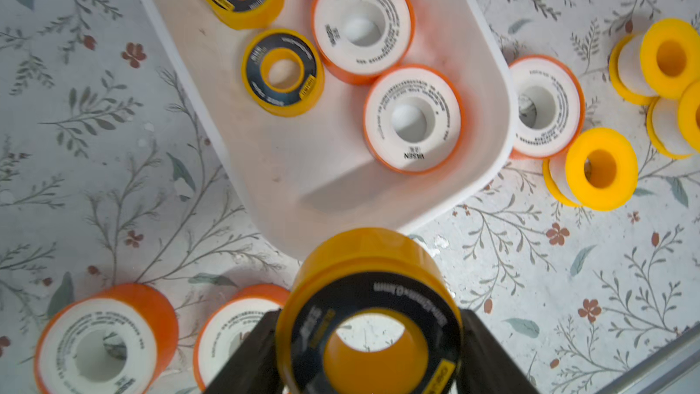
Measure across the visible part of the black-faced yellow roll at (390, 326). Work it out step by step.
Actual size ≈ 4.9 cm
Edges: (277, 326), (462, 326)
Size in the image = 462 - 277 = 185 px
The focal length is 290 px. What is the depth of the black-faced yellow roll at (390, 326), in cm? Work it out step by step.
Depth = focal length × actual size / size in the image = 290 × 4.9 / 185 = 7.7 cm
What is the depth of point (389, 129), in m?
0.201
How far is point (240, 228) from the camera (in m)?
0.212
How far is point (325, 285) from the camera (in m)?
0.072
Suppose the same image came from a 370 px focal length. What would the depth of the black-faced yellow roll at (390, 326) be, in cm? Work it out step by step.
Depth = focal length × actual size / size in the image = 370 × 4.9 / 185 = 9.8 cm
